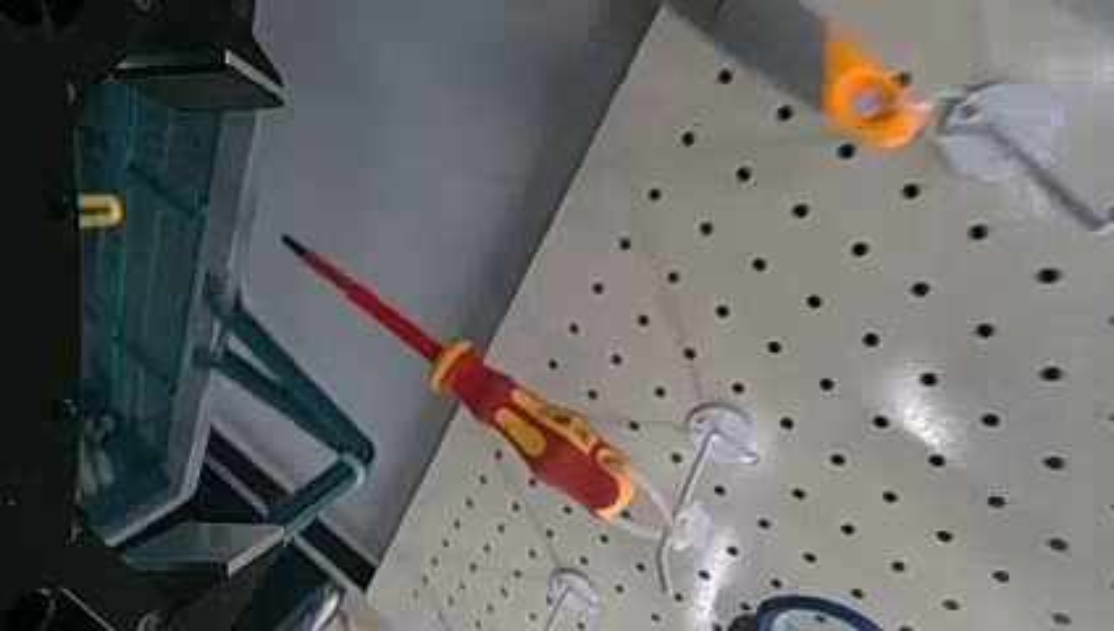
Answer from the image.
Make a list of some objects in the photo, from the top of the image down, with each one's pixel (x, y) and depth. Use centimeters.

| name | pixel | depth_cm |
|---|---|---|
| white pegboard hook | [999, 130] | 19.8 |
| white pegboard | [920, 364] | 24.2 |
| white pegboard hook | [718, 432] | 29.3 |
| orange handled tool | [563, 450] | 22.9 |
| white pegboard hook | [571, 590] | 39.0 |

